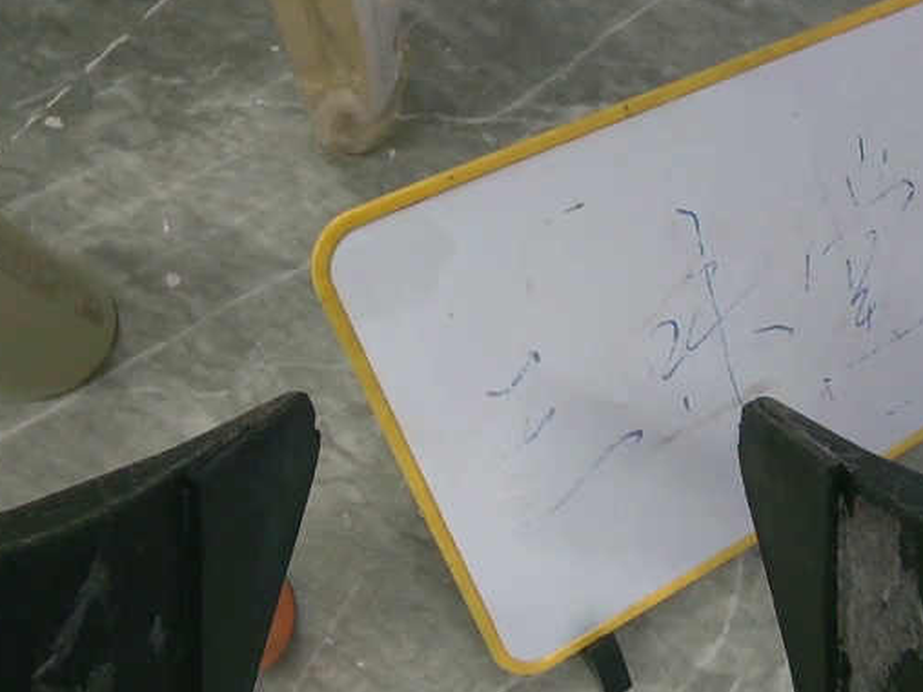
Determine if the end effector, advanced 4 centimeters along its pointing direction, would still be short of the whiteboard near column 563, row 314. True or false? true
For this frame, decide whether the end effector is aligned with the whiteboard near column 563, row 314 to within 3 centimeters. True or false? false
